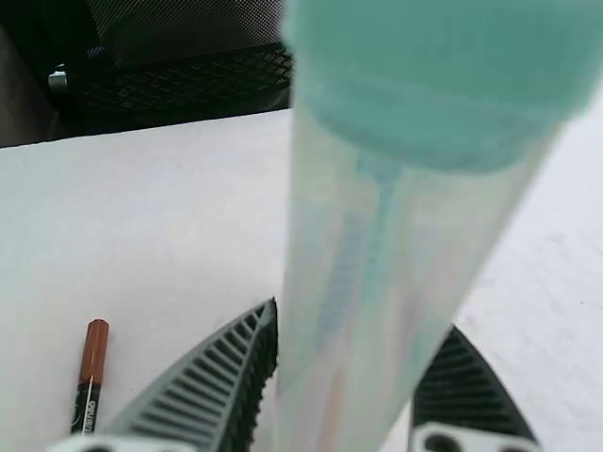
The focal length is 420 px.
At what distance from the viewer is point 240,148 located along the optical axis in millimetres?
377

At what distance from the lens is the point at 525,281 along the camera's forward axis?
10.77 inches

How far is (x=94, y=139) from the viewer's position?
383 mm

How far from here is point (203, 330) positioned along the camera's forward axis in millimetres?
246

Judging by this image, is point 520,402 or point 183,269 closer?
point 520,402

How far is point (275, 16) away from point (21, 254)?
526mm

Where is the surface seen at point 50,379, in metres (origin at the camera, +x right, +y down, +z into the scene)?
(-0.132, 0.080, 0.225)

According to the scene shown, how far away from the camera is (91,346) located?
0.749ft

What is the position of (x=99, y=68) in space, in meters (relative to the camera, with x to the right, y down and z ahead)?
(-0.312, -0.245, 0.660)

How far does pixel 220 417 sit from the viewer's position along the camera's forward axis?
0.085m

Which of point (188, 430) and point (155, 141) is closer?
point (188, 430)

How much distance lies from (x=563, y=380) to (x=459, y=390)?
6.85 inches

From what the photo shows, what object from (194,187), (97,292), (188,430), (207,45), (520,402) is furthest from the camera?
(207,45)

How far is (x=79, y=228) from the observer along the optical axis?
306 mm

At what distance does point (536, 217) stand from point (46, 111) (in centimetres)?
127.0

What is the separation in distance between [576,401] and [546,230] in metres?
0.131

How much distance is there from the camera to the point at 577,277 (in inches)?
10.88
